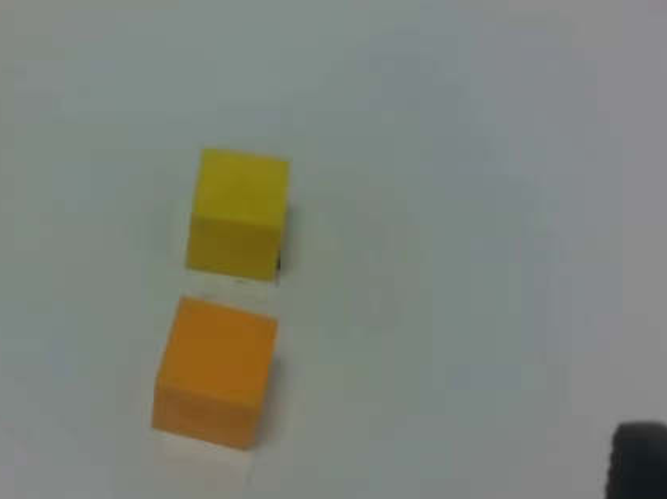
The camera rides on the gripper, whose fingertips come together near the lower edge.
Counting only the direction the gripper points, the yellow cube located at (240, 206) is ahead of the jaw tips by 286 mm.
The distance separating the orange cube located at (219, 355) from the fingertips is 249 mm.
